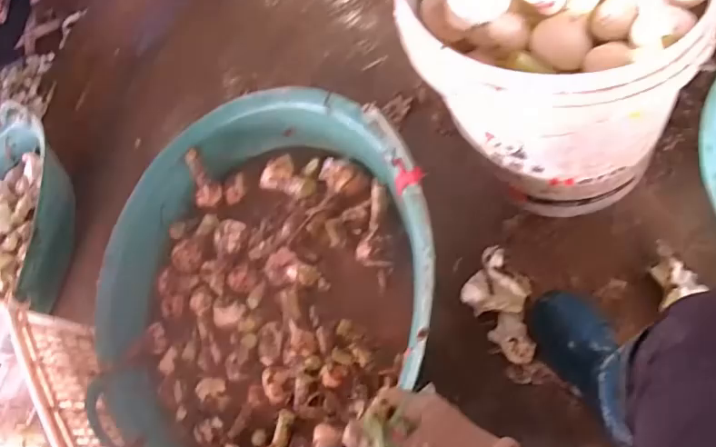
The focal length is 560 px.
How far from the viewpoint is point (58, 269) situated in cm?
109.2

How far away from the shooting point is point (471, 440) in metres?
0.371

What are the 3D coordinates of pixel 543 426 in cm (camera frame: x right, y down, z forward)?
(23.3, 26.4, 66.4)

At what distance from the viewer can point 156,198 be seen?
817 mm

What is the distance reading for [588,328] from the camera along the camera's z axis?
605mm

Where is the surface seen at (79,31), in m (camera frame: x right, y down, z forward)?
(-0.835, -0.550, 1.394)

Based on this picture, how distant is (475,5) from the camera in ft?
1.519

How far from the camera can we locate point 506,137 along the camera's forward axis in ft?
1.786

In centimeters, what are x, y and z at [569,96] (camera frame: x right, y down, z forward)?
(16.1, -10.5, 41.7)

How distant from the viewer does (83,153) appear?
3.862 feet

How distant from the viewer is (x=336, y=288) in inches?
27.88

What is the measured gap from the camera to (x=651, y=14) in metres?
0.416
